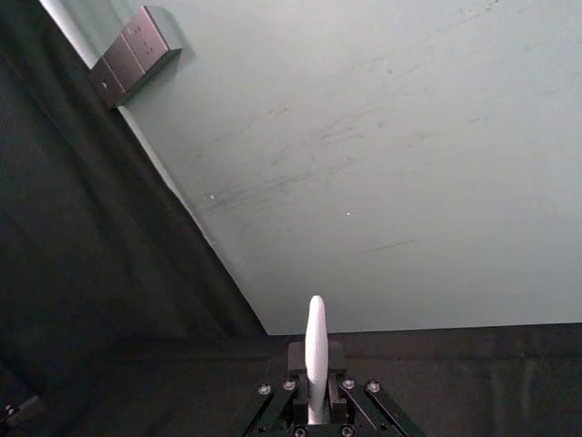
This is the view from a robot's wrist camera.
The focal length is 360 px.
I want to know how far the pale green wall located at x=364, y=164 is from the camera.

661 mm, roughly.

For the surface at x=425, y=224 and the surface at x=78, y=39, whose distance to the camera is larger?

It would be the surface at x=78, y=39.

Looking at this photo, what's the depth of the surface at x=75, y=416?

It's about 609 mm away.

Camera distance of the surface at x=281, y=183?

Approximately 767 mm.

